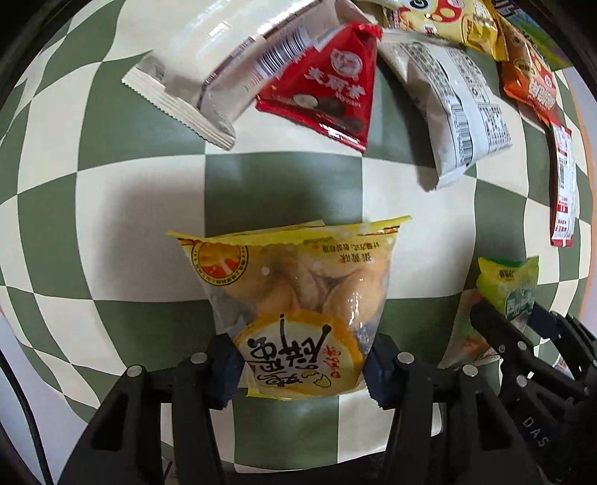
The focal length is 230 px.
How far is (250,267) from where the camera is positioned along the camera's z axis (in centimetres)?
7.5

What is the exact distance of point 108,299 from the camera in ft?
0.369

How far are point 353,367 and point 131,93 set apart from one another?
0.644ft

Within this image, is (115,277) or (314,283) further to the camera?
(115,277)

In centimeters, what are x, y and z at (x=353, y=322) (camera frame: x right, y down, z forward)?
(2.0, 2.6, 7.4)

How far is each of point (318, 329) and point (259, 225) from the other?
0.210 ft

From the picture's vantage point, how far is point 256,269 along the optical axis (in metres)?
0.075

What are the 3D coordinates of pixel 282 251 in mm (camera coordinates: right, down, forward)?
(-5, 2, 74)

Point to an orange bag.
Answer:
(529, 82)

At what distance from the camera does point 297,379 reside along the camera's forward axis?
0.276 feet

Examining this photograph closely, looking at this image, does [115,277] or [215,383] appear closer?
[215,383]

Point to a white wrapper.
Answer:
(223, 75)

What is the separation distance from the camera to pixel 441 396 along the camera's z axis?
0.186 feet

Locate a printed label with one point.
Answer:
(452, 111)

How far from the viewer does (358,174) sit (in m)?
0.118

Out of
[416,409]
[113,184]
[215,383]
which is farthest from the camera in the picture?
[113,184]

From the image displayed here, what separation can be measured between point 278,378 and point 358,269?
2.23 inches

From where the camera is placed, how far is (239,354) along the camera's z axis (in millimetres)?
82

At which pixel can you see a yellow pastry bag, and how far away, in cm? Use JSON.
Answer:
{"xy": [294, 298], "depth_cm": 7.4}

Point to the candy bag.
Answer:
[511, 287]

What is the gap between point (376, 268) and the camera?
0.242 ft

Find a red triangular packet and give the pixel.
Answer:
[331, 89]

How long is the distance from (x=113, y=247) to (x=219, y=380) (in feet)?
0.353
